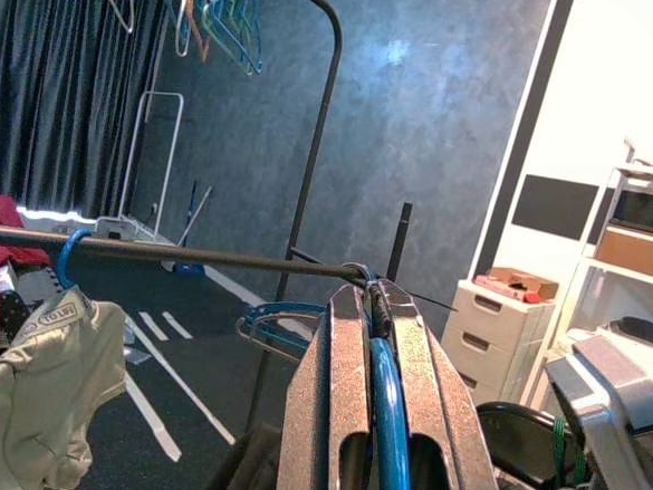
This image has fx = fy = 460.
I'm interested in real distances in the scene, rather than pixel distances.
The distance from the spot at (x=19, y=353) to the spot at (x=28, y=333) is 0.019 m.
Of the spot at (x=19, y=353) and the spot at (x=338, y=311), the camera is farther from the spot at (x=19, y=353).
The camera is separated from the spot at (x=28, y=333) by 0.395 m.
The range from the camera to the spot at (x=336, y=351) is 0.080 m.
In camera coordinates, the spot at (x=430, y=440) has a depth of 0.068 m.
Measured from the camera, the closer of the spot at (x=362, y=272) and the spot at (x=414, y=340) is the spot at (x=414, y=340).
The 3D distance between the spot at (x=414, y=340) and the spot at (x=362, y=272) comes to 0.605 m.
